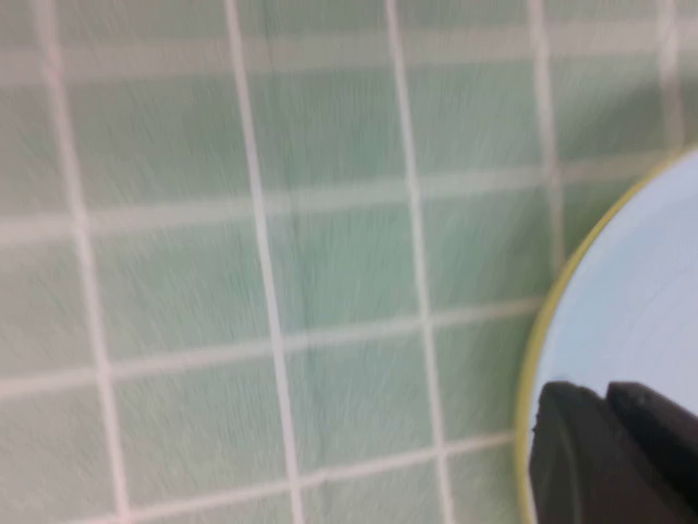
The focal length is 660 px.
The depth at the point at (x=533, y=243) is 9.4 inches.
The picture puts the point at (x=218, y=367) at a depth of 8.3 inches.
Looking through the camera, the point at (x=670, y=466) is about 3.7 inches away.
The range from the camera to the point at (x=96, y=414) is 8.0 inches.
